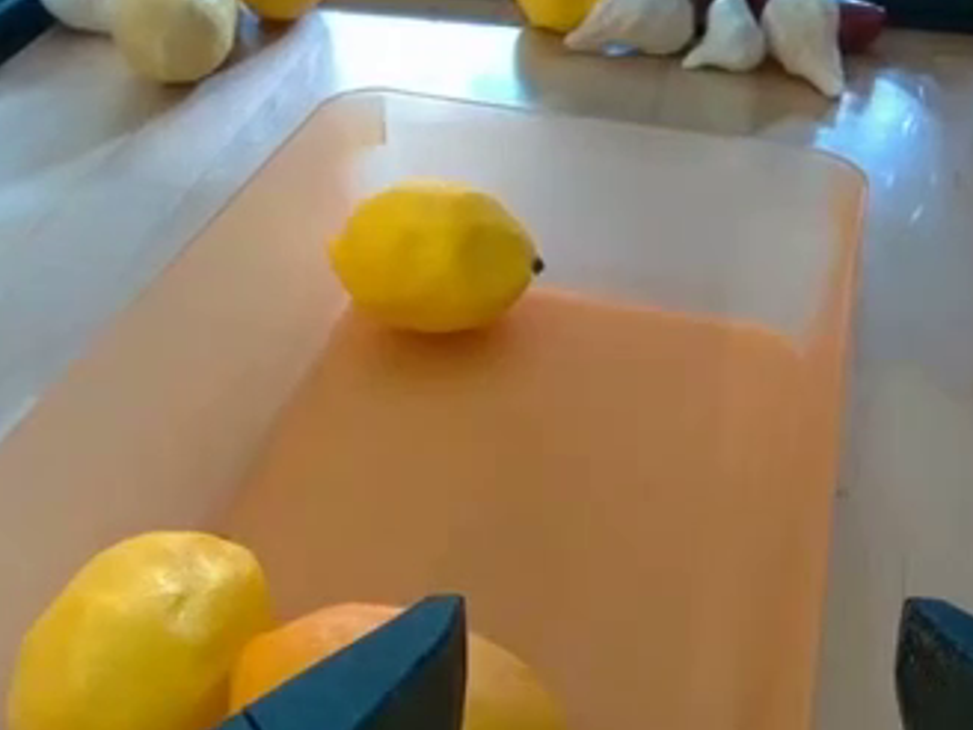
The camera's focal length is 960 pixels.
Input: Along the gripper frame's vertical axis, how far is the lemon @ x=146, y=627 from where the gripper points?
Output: down: 4.2 cm
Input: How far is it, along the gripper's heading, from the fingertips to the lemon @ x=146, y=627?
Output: ~7.9 cm
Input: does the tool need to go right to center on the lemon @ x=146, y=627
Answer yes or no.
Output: no
